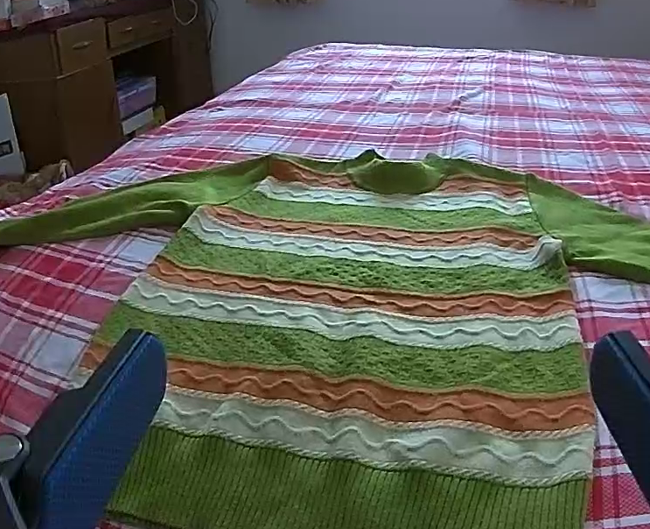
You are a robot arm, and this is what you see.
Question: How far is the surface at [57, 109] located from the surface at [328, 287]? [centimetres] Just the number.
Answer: 167.6

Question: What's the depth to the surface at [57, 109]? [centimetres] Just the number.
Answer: 173.0

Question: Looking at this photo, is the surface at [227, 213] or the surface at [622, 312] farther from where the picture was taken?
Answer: surface at [227, 213]

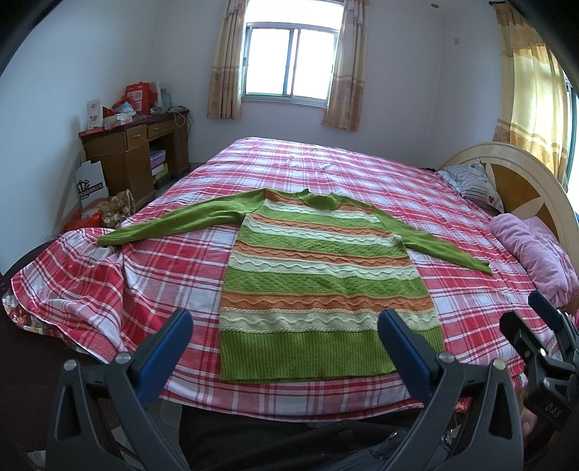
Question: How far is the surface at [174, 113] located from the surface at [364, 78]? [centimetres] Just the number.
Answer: 198.7

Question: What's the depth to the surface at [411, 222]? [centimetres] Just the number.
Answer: 65.0

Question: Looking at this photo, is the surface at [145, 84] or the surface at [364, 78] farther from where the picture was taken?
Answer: surface at [364, 78]

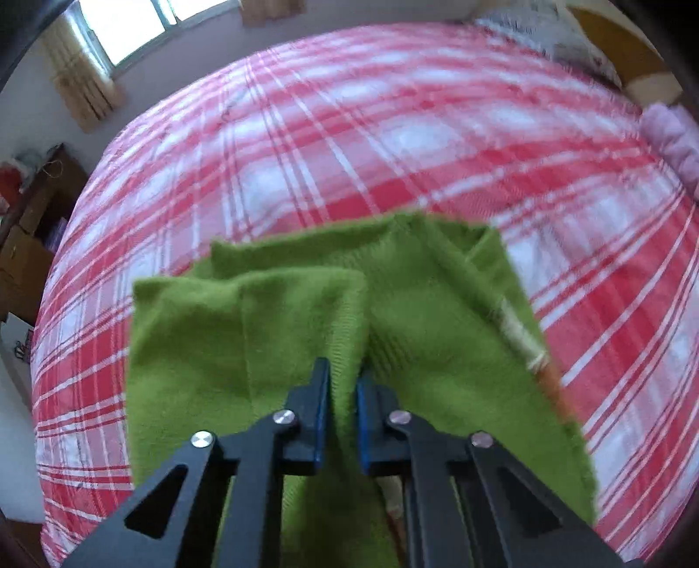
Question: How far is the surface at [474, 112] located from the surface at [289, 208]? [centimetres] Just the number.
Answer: 25.6

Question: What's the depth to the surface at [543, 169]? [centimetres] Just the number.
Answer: 18.5

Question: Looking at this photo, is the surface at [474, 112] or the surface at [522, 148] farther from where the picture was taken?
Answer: surface at [474, 112]

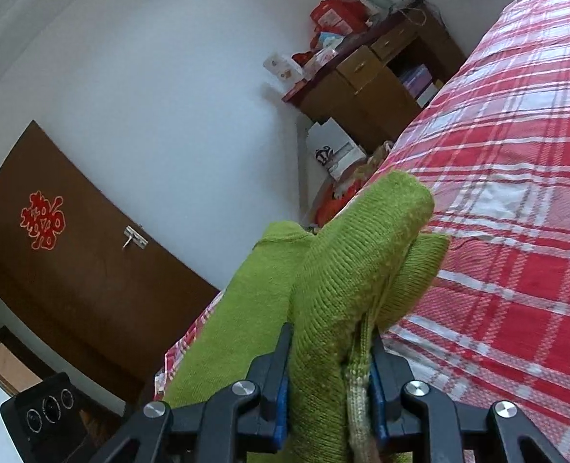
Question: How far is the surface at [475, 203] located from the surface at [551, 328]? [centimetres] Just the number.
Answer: 13.8

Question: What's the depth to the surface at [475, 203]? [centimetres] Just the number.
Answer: 21.8

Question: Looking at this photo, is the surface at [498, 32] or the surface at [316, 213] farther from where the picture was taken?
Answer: surface at [316, 213]

